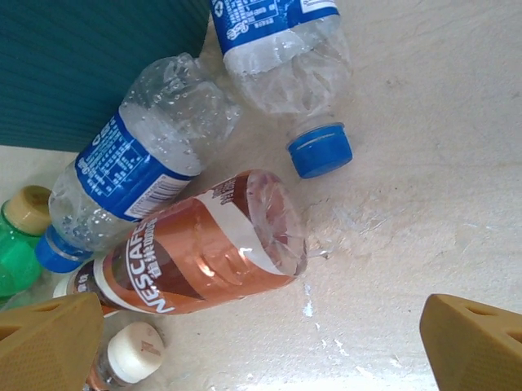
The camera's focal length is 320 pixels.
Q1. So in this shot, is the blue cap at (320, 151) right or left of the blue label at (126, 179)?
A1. right

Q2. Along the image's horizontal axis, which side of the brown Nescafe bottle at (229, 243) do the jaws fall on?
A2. right

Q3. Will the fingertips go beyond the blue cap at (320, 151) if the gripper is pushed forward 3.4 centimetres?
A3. no

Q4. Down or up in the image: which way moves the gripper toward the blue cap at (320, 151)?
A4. up

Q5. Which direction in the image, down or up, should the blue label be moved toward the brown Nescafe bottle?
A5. down

